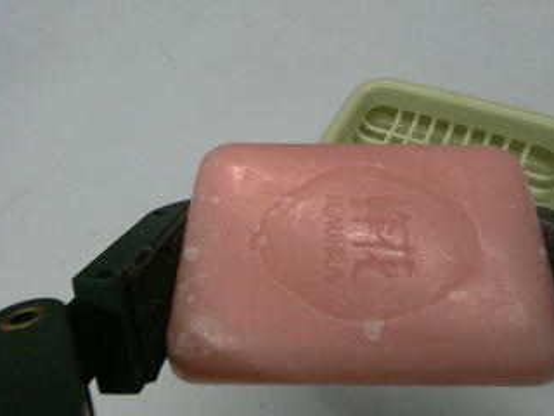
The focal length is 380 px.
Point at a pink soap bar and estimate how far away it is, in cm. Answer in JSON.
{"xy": [366, 273], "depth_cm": 6.9}
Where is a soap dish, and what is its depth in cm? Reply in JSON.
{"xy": [393, 111], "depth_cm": 21.6}
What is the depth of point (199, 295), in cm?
6.8
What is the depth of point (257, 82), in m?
0.272
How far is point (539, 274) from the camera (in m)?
0.070
